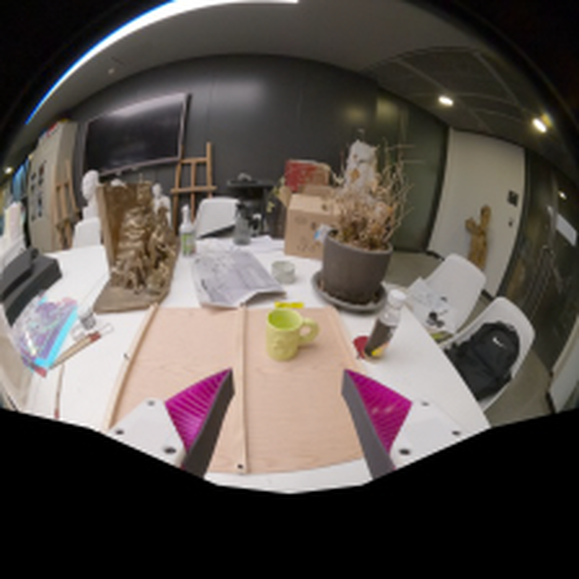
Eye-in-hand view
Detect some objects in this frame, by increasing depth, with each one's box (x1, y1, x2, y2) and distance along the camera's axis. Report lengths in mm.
1. wooden drawing board: [103, 308, 362, 473]; 384 mm
2. yellow-green mug: [266, 308, 318, 362]; 525 mm
3. brown relief sculpture: [93, 184, 178, 313]; 577 mm
4. gray plant pot: [321, 235, 393, 305]; 652 mm
5. newspaper sheet: [191, 251, 284, 308]; 785 mm
6. cardboard box: [284, 194, 339, 258]; 916 mm
7. white chair: [424, 253, 486, 328]; 1207 mm
8. newspaper sheet: [408, 279, 455, 333]; 1216 mm
9. white chair: [194, 196, 238, 238]; 1818 mm
10. wooden easel: [171, 142, 217, 233]; 2200 mm
11. brown relief sculpture: [465, 207, 491, 271]; 2419 mm

